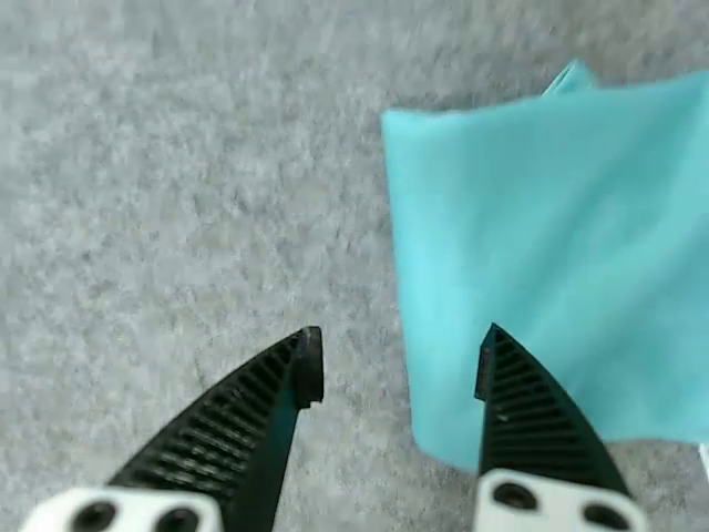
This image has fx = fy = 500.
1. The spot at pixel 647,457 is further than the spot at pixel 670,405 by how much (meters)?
0.031
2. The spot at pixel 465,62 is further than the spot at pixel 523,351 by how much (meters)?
0.075
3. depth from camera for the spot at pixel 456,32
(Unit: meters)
0.185
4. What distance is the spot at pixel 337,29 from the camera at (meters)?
0.184
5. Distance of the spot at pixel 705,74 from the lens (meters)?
0.180
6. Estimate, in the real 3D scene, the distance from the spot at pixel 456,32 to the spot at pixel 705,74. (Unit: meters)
0.090
